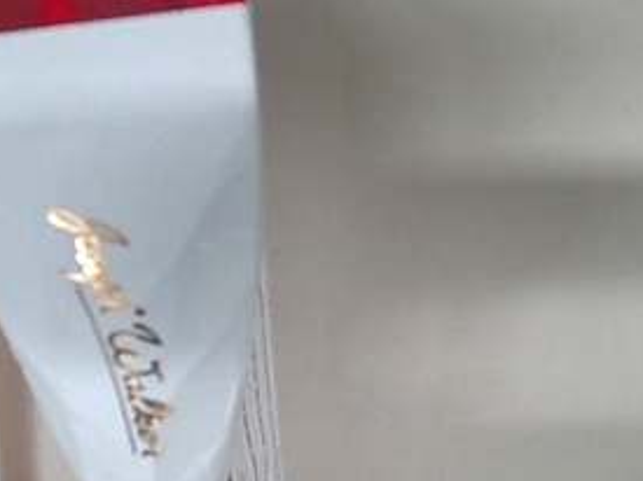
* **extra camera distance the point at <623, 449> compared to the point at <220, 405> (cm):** 12.2
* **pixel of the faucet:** not in view
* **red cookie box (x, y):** <90, 187>
